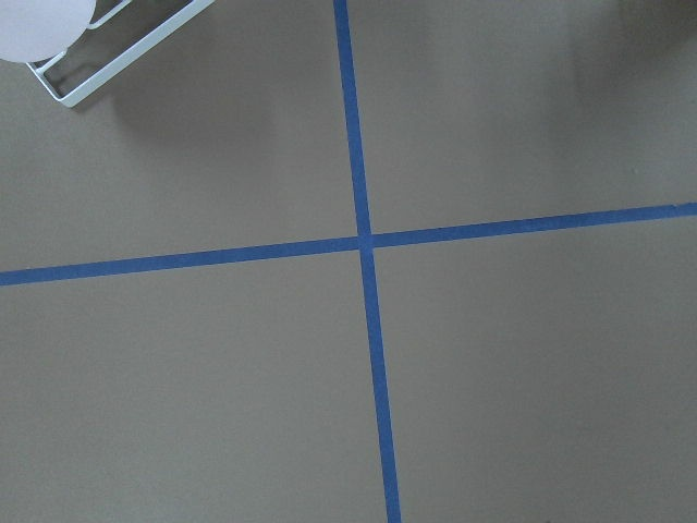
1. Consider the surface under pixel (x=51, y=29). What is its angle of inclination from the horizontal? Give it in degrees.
60
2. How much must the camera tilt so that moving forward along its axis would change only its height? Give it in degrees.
2
